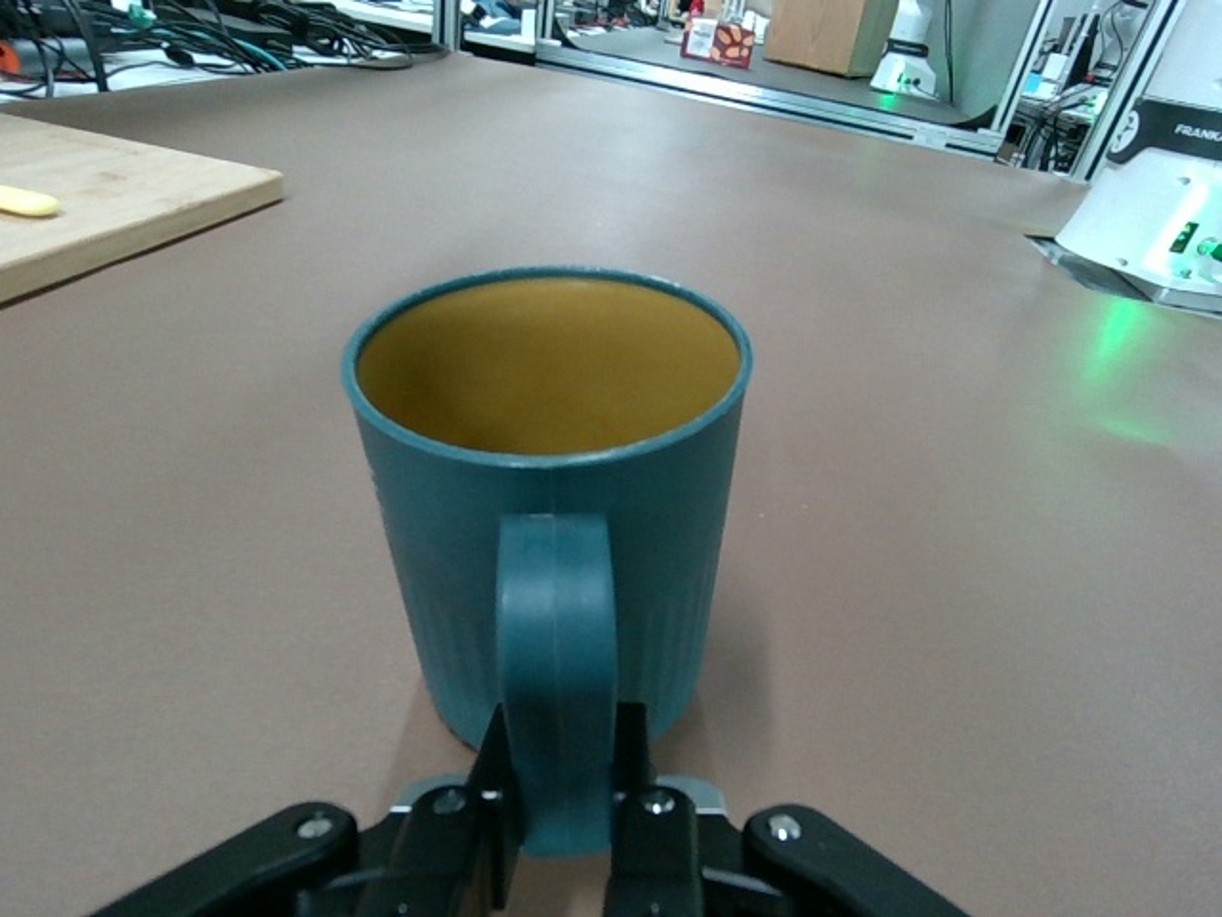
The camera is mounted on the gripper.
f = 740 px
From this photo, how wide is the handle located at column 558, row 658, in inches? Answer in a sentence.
A grasp on the handle located at column 558, row 658 requires a jaw opening of about 0.7 inches.
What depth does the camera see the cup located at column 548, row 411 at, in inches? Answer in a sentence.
In camera coordinates, the cup located at column 548, row 411 has a depth of 7.3 inches.
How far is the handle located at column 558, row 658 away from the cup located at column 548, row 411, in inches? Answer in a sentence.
The handle located at column 558, row 658 and the cup located at column 548, row 411 are 3.4 inches apart.
